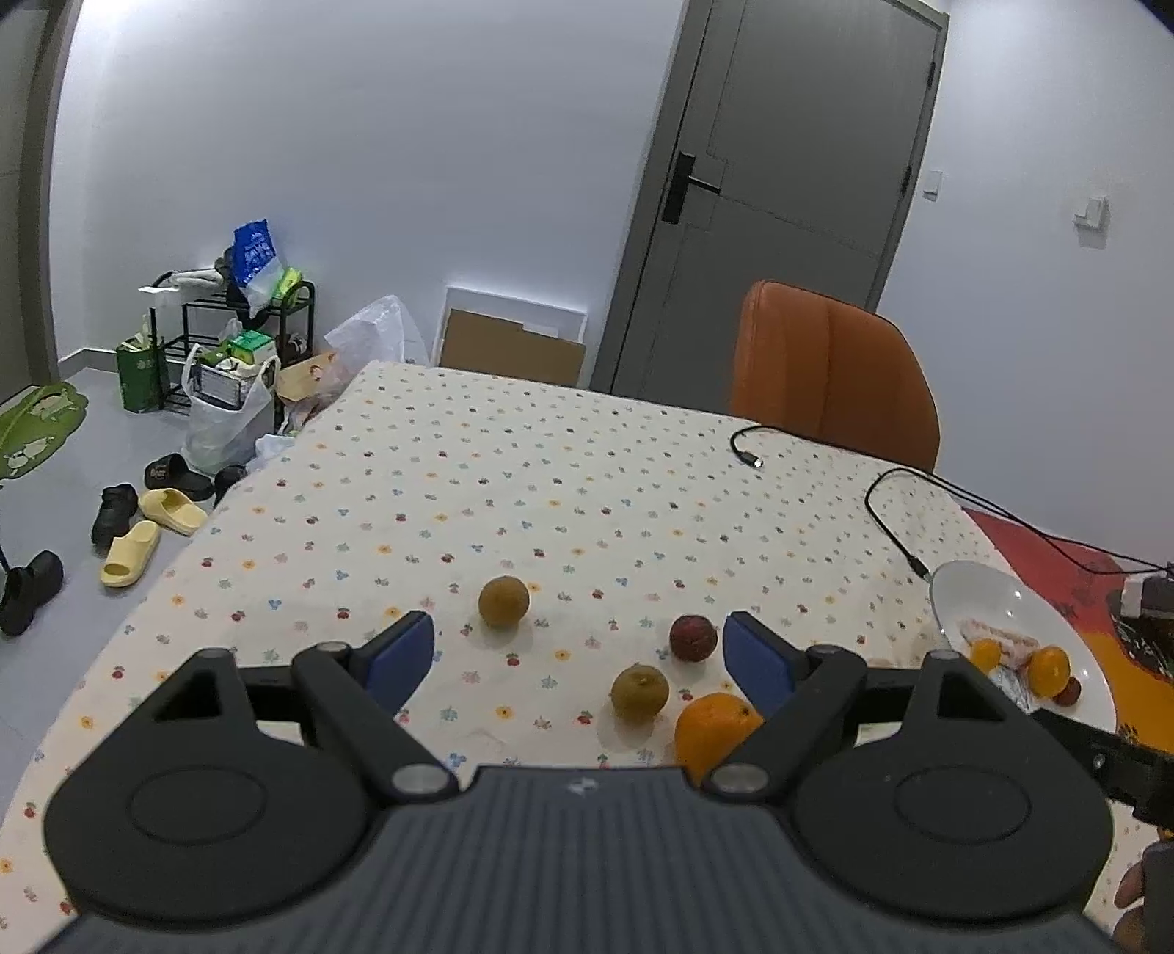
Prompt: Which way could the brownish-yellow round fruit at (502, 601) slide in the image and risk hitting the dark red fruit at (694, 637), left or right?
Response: Right

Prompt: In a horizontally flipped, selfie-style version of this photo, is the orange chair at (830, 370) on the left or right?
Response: Left

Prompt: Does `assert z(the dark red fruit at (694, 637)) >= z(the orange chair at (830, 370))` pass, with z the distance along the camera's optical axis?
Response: No

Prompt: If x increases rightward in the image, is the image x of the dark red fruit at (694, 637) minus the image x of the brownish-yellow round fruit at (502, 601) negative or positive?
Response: Positive

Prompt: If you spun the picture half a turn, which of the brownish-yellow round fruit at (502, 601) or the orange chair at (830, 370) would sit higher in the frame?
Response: The brownish-yellow round fruit

